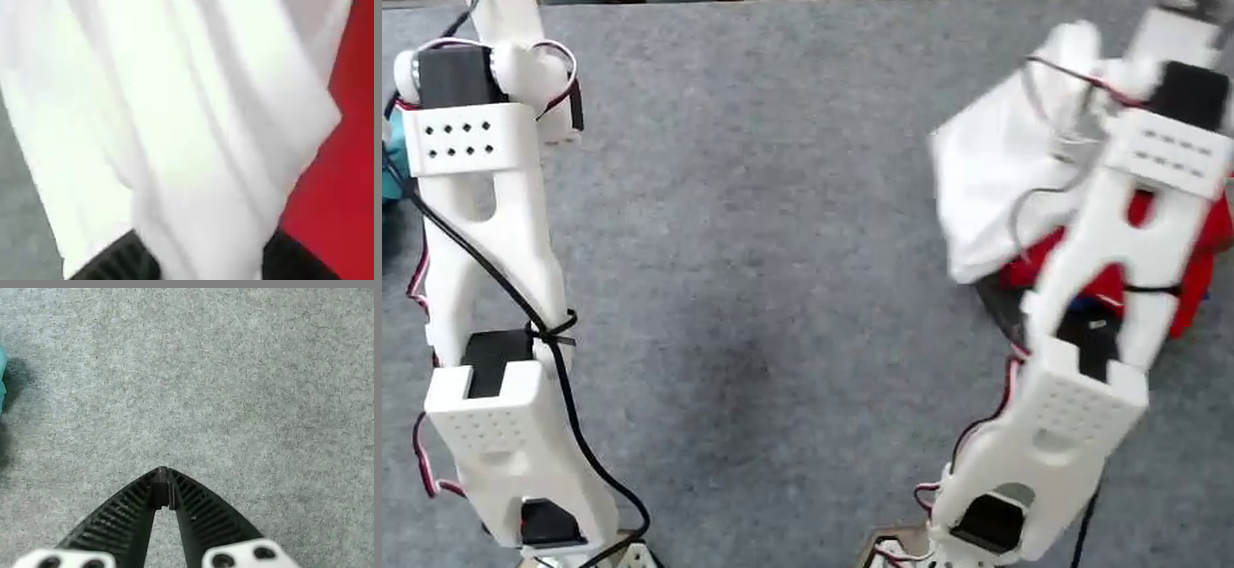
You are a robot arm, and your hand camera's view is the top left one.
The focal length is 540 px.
Query: Is pixel [211, 213] in front of pixel [12, 152], as seen from the camera?
Result: Yes
Query: Pixel [202, 164] or pixel [360, 136], which one's closer?
Result: pixel [202, 164]
Query: How far does pixel [202, 84] lie from the point of view of this shot, in centimeters? Leave out the unit.
Result: 10.7
